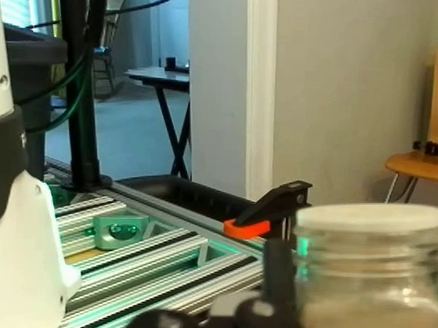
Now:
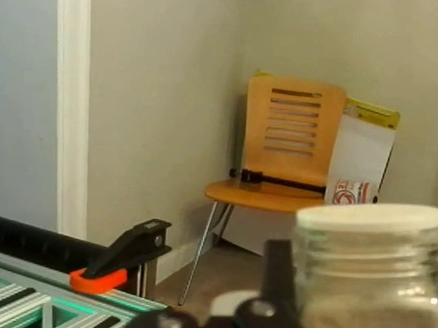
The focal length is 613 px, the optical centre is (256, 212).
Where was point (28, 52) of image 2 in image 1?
[222, 35]
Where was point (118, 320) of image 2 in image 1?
[255, 259]
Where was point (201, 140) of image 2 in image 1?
[385, 113]
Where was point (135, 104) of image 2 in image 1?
[319, 79]
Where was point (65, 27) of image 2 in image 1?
[254, 10]
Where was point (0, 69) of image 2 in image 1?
[198, 53]
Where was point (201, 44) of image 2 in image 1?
[386, 16]
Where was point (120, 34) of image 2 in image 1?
[306, 12]
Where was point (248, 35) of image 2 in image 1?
out of view
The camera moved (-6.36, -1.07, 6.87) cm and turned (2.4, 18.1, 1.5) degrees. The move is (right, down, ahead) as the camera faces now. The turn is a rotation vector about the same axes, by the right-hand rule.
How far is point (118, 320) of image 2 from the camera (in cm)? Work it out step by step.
In image 1: (255, 259)
Lens distortion: small
With the camera's turn undone = (255, 259) rotated by (-2.4, -18.1, -1.5) degrees = (56, 291)
Disparity in x = 56 - 118 = -62 px
Pixels from centre = 56 - 256 = -200 px
Depth = (focal length · move right - pixels from centre · move ahead) / disparity = (613 · (-6.36) - (-200) · 6.87) / (-62) = (-3898.68 - (-1374)) / (-62) = -2524.68 / (-62) = 40.7 cm
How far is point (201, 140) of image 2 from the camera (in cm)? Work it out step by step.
In image 1: (385, 113)
Lens distortion: small
With the camera's turn undone = (385, 113) rotated by (-2.4, -18.1, -1.5) degrees = (187, 140)
Disparity in x = 187 - 201 = -14 px
Pixels from centre = 187 - 256 = -69 px
Depth = (focal length · move right - pixels from centre · move ahead) / disparity = (613 · (-6.36) - (-69) · 6.87) / (-14) = (-3898.68 - (-474.03)) / (-14) = -3424.65 / (-14) = 244.6 cm
